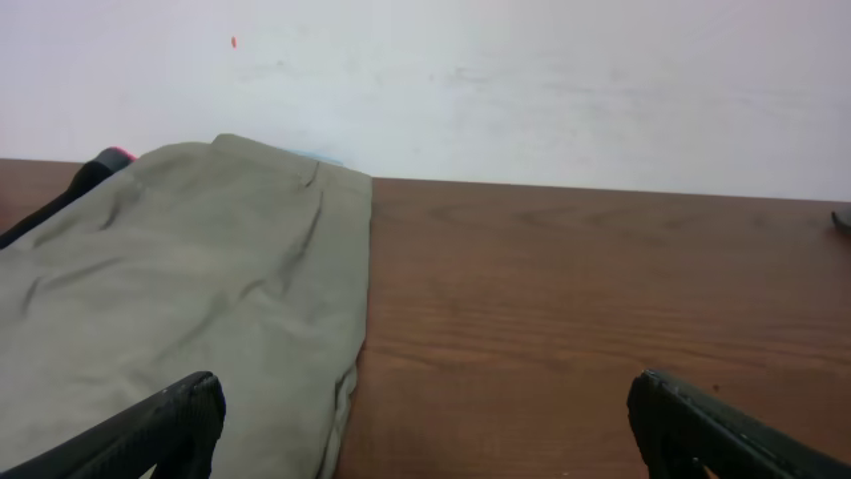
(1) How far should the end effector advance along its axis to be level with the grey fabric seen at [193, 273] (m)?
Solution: about 0.202 m
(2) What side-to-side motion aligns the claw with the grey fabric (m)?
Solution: left 0.174 m
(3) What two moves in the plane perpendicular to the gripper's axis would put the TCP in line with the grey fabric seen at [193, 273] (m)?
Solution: left 0.174 m, then down 0.089 m
